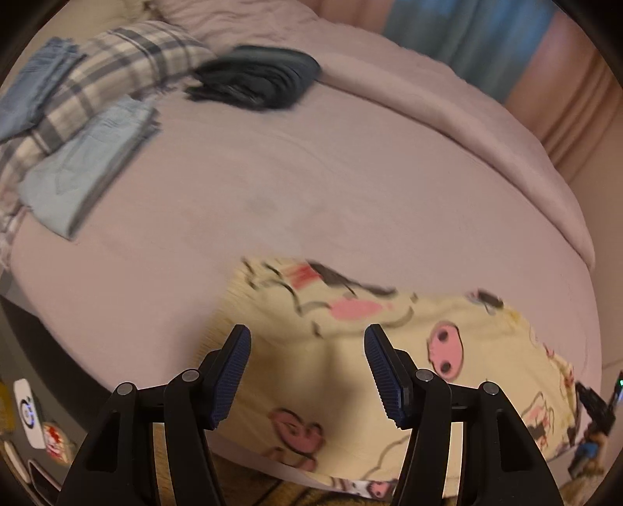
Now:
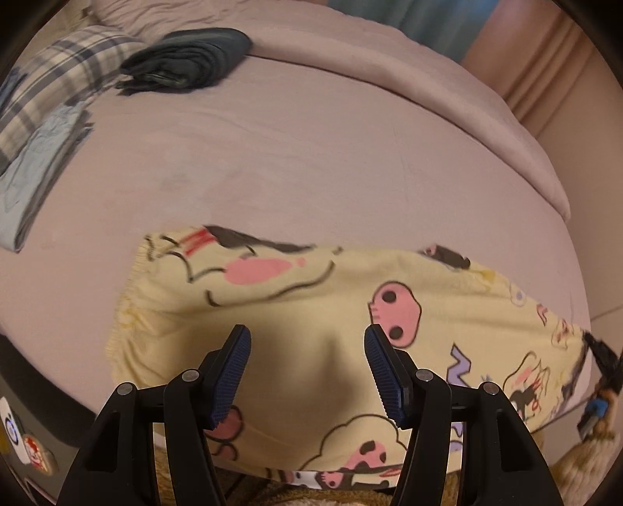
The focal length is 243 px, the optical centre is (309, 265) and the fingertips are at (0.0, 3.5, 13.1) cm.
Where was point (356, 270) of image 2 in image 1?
[423, 313]
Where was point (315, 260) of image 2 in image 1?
[399, 305]
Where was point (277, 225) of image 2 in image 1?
[360, 266]
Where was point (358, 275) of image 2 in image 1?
[426, 319]
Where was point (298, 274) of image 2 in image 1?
[385, 315]
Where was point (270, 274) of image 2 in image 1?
[366, 313]
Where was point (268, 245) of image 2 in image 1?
[360, 286]
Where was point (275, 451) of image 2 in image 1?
[345, 463]
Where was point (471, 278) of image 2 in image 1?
[502, 320]
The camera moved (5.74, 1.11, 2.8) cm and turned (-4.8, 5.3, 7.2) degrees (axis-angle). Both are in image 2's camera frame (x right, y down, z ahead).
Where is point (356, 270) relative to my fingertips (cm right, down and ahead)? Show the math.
Match in image 1: (423, 313)
Lens distortion: too large to triangulate
Depth: about 21.2 cm
Right of the camera = (x - centre x) * depth / focal length = (356 - 309) * 21.2 / 243 = 4.1 cm
Down from the camera = (y - centre y) * depth / focal length = (270 - 265) * 21.2 / 243 = 0.4 cm
Offset = (right, down, depth) - fingertips = (4.1, 0.4, 21.2) - (0.0, 3.5, 13.1) = (4.1, -3.1, 8.1) cm
Between the fingers? no
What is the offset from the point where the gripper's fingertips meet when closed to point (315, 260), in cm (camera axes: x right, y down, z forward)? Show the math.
Match in image 1: (399, 305)
Lens distortion: too large to triangulate
Depth: about 20.4 cm
Right of the camera = (x - centre x) * depth / focal length = (315 - 309) * 20.4 / 243 = 0.5 cm
Down from the camera = (y - centre y) * depth / focal length = (260 - 265) * 20.4 / 243 = -0.4 cm
Offset = (right, down, depth) - fingertips = (0.5, -0.4, 20.4) - (0.0, 3.5, 13.1) = (0.5, -3.9, 7.3) cm
Between the fingers? no
